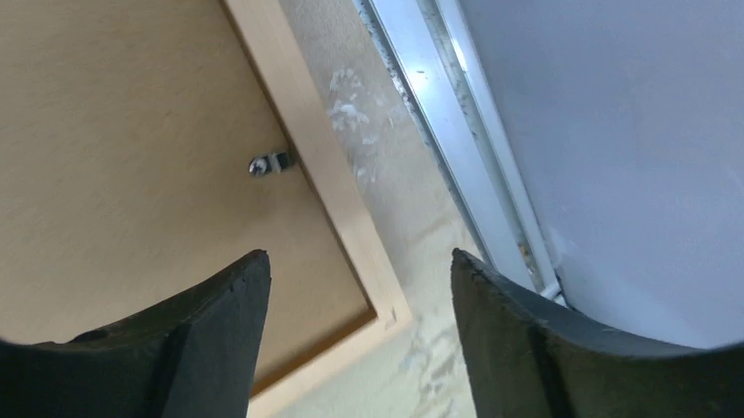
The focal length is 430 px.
How much space is there between your fingertips and the plain cork-brown backing board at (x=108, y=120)?
(A) 94 mm
(B) 200 mm
(A)
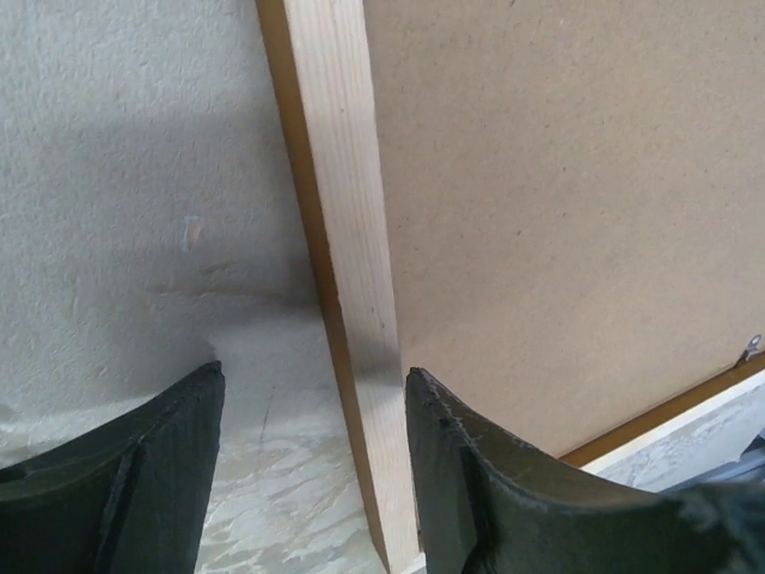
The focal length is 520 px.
How much space is there between your fingertips and the plain cork-brown backing board at (x=611, y=132)?
(A) 112 mm
(B) 70 mm
(A)
